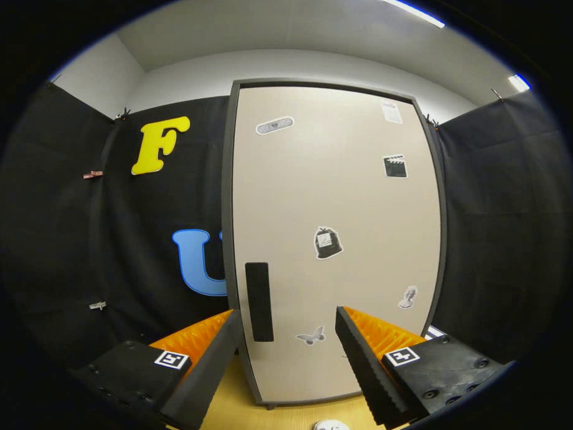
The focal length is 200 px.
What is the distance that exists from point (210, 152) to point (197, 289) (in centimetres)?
63.0

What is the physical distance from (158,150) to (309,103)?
0.761 metres

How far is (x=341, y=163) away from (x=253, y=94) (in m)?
0.214

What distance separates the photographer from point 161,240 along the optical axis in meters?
0.681

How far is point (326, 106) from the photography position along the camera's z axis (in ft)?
0.987

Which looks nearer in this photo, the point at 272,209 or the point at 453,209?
the point at 272,209

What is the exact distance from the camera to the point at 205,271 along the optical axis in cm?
68.4

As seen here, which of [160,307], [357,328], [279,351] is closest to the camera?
[357,328]

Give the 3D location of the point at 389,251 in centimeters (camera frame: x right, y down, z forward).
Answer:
(15.7, 6.2, 27.8)

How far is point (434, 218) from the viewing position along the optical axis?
0.936ft

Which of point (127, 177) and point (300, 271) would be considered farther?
point (127, 177)

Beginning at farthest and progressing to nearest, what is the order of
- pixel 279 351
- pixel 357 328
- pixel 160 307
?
pixel 160 307 > pixel 279 351 > pixel 357 328

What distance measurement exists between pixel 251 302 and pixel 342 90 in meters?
0.449

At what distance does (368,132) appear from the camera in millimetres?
297

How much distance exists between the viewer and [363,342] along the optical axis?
83mm

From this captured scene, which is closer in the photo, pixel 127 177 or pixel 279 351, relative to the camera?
pixel 279 351

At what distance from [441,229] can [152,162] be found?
101.4 centimetres

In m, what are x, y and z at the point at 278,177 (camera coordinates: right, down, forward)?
(-0.012, -0.061, 0.285)

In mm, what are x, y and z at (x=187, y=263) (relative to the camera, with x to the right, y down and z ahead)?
(-372, 201, 676)

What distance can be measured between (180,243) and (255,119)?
602 mm

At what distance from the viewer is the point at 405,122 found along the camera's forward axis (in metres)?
0.303

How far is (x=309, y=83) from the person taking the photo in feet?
1.016

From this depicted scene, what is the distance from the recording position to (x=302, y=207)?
28.1 cm
